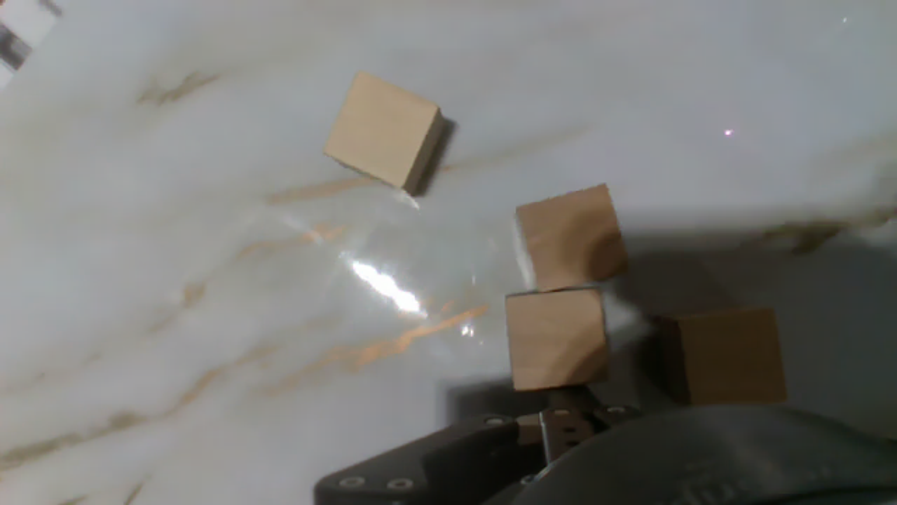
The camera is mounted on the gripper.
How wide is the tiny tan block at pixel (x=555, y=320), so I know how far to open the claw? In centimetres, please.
2.8 centimetres
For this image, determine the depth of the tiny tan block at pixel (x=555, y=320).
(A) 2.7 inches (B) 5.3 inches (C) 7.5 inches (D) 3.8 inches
(C)
